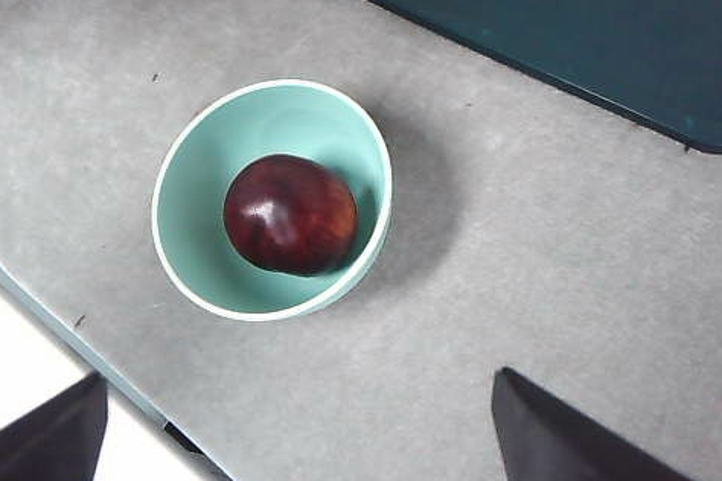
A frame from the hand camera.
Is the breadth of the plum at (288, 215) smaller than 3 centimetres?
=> no
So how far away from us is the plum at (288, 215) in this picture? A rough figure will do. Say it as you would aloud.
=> thirty-one centimetres
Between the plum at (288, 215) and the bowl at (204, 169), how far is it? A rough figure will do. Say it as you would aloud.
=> seven centimetres
